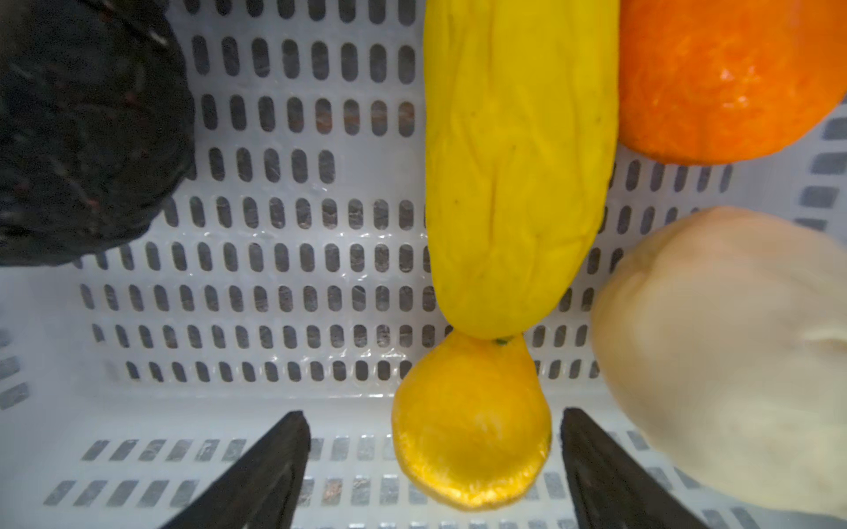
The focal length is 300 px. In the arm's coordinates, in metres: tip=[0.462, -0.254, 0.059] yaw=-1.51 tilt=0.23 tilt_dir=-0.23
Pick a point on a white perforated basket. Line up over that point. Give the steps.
White perforated basket: pixel (266, 309)
Where the gripper would land: (426, 432)
Error right in the image ≈ -0.065 m
Error up in the image ≈ 0.023 m
Image right, in the arm's axes = (cos(yaw), sin(yaw)) = (cos(-1.51), sin(-1.51)) = (0.061, -0.998)
Image up, in the arm's axes = (-sin(yaw), cos(yaw)) = (0.998, 0.061)
Move = error right × image right + error up × image up = -0.065 × (0.061, -0.998) + 0.023 × (0.998, 0.061) = (0.019, 0.066) m
New position = tip + move = (0.462, -0.254) + (0.019, 0.066) = (0.481, -0.188) m
Distance to move = √(0.019² + 0.066²) = 0.069 m
Lined up already (within 0.02 m)? 0.069 ≥ 0.02, so no
